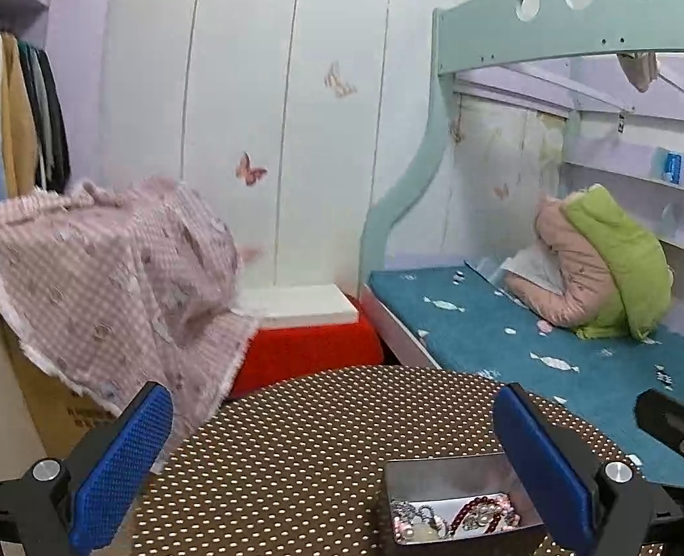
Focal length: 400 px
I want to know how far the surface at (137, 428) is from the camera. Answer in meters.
Depth: 0.090 meters.
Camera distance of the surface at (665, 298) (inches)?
Approximately 46.5 inches.
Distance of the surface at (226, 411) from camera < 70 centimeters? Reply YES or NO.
YES
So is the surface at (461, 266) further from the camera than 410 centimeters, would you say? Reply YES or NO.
NO
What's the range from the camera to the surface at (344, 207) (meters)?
Its depth is about 1.701 meters.
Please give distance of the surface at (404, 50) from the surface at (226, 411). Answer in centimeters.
Straight line: 160.8 centimeters.
